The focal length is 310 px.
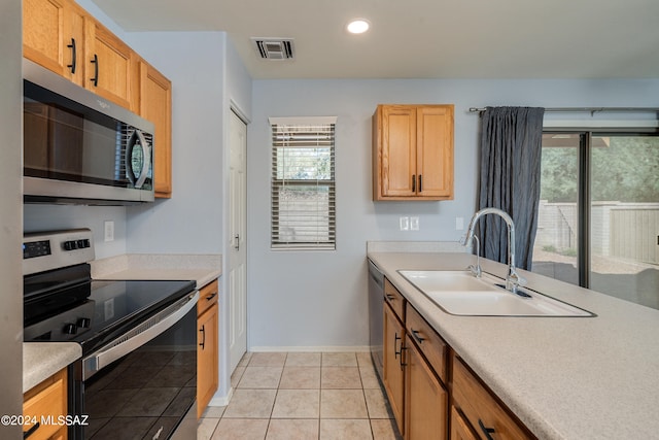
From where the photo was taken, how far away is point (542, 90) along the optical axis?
285cm

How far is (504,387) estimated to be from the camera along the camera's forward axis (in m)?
0.68

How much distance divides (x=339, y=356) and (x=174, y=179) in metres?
2.00

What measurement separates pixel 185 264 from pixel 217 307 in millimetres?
369

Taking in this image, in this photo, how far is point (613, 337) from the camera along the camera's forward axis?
35.9 inches

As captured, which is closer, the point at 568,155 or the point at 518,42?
the point at 518,42

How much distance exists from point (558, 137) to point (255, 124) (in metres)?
2.83

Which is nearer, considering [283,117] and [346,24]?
[346,24]

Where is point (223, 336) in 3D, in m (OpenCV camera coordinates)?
(-0.71, 0.79, 2.10)

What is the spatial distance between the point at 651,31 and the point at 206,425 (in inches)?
154

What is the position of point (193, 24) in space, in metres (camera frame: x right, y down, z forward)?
(-0.89, -1.27, 2.02)

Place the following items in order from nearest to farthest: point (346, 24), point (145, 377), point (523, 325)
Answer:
point (523, 325) → point (145, 377) → point (346, 24)

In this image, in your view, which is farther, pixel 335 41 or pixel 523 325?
pixel 335 41

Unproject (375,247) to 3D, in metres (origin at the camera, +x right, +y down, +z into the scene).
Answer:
(0.42, 0.26, 2.85)

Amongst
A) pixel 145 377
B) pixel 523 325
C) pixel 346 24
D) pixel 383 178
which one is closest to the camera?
pixel 523 325

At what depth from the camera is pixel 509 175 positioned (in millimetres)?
2752

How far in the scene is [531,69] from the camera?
266cm

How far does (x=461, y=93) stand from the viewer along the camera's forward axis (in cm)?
286

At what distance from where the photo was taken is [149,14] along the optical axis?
6.33 ft

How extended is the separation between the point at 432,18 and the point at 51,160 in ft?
7.02

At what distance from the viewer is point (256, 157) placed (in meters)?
2.85

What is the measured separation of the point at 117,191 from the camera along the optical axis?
1462 mm

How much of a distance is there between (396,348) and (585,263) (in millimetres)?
2325
